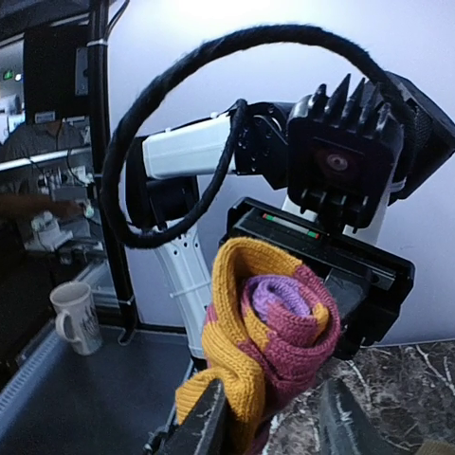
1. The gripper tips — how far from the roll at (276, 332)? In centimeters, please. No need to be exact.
approximately 2cm
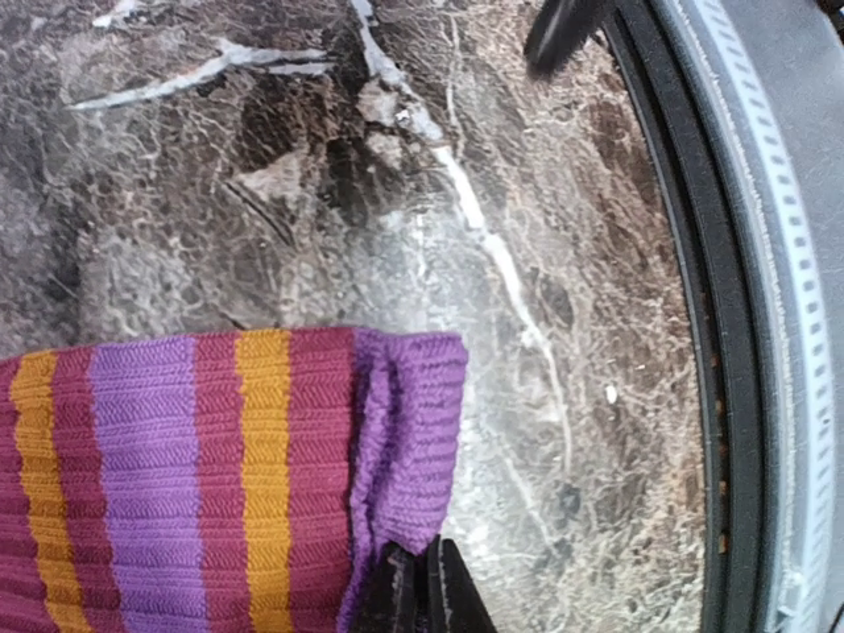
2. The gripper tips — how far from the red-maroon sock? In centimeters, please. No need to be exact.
approximately 5cm
